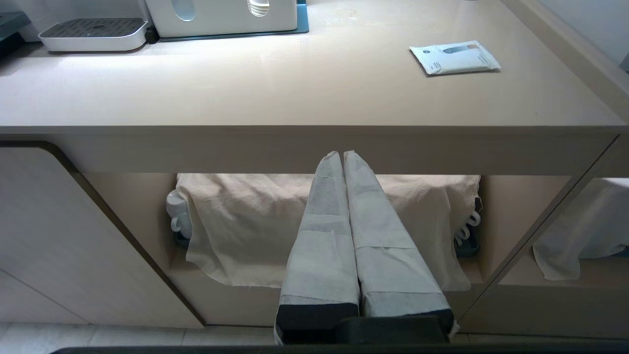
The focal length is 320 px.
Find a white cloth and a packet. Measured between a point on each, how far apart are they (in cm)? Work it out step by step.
White cloth: pixel (586, 234), depth ~ 73.2 cm
Packet: pixel (455, 58), depth ~ 52.7 cm
Difference in the image plane ~ 51.4 cm
Depth difference = 73.2 - 52.7 = 20.5 cm
Straight-line distance = sqrt(difference in the image plane**2 + depth difference**2) = sqrt(51.4**2 + 20.5**2) = 55.3 cm
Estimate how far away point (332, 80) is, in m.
0.501
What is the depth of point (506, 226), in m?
0.679
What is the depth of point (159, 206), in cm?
74.9
